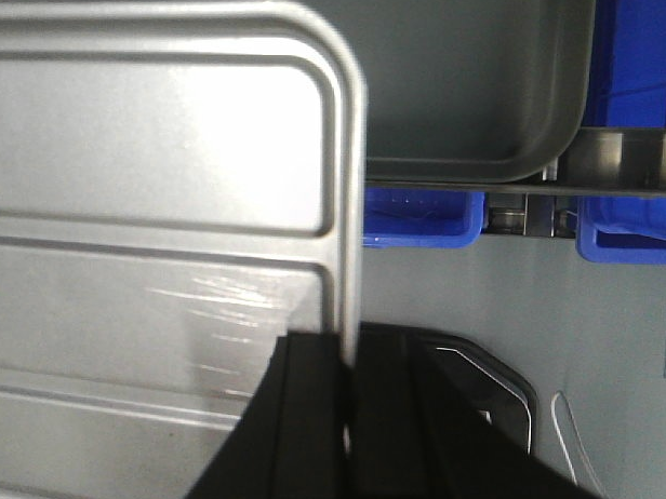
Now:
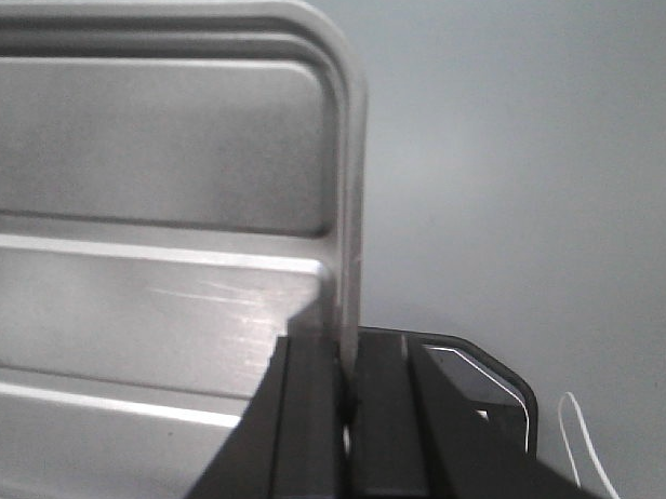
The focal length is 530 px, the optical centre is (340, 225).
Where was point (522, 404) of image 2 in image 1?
[524, 403]
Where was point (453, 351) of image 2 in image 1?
[455, 351]
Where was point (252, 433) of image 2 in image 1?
on the gripper
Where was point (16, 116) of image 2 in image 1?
out of view
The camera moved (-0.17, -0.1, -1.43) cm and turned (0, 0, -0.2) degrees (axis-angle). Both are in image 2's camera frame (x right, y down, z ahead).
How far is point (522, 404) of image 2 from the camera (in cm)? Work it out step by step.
Same point in image 1: (524, 403)
Lens distortion: small
Corrected for the turn = (524, 403) rotated by (0, 0, 0.2) degrees = (523, 404)
Shift in x = 523 − 522 = 1 px, too small to triangulate
Depth by eye ≈ 75.9 cm
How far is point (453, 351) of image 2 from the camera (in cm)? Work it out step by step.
Same point in image 1: (455, 351)
Lens distortion: small
Corrected for the turn = (455, 351) rotated by (0, 0, 0.2) degrees = (455, 351)
Shift in x = 455 − 453 = 2 px, too small to triangulate
Depth by eye ≈ 77.4 cm
